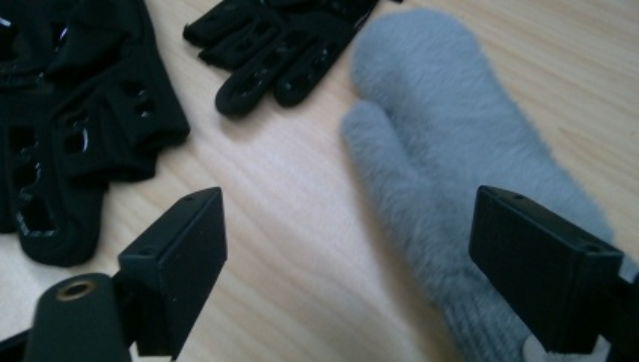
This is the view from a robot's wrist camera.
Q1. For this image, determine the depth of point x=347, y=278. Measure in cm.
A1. Approx. 15.1 cm

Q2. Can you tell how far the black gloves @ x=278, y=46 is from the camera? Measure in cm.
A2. Approx. 19.7 cm

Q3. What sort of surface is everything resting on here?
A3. A light wood-grain surface

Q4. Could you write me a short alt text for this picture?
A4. Two black gloves and a fuzzy grey mitten lie on a light wood-grain surface.

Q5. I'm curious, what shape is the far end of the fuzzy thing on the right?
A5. Rounded

